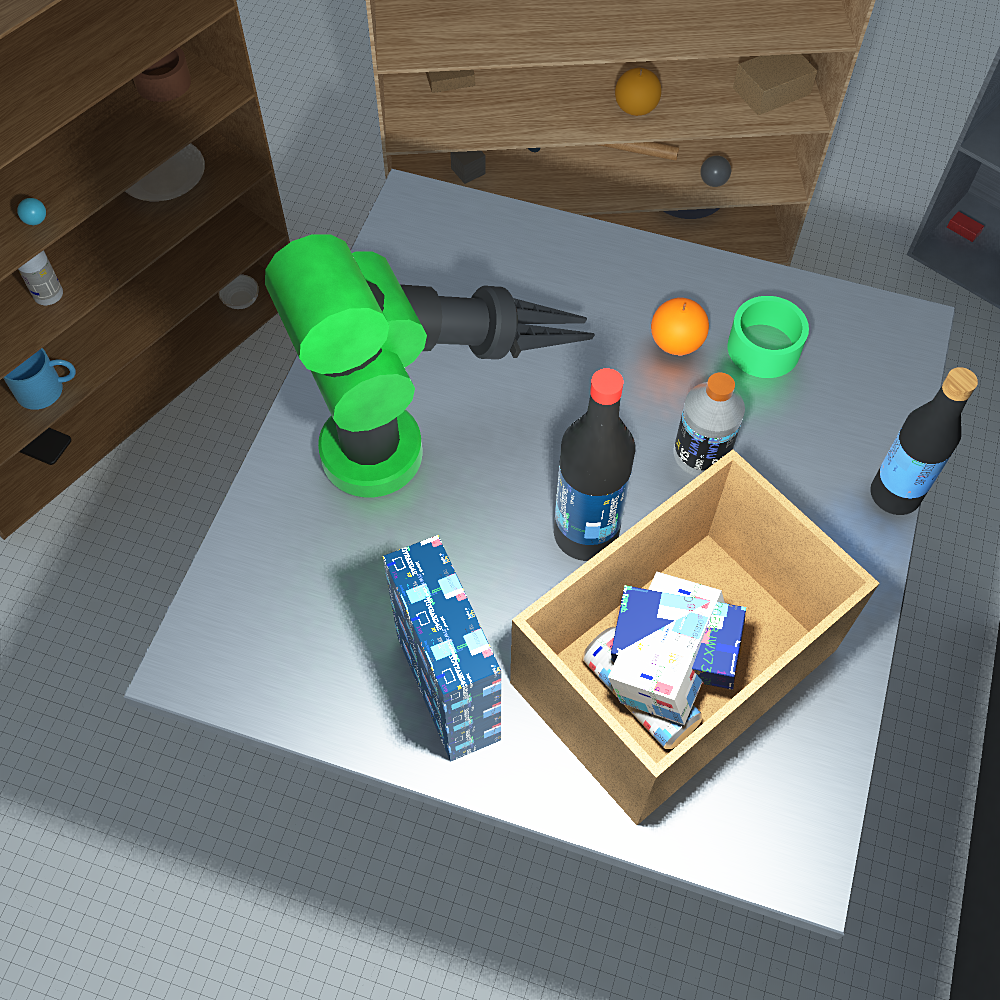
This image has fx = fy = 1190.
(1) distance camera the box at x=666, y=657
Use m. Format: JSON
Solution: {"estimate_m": 1.17}
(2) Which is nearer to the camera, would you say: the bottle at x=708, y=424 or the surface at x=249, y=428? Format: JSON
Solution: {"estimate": "bottle at x=708, y=424"}
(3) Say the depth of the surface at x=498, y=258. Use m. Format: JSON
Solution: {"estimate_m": 1.58}
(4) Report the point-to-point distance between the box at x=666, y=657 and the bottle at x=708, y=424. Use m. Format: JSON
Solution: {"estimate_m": 0.30}
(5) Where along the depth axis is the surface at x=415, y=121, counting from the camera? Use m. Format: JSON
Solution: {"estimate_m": 2.08}
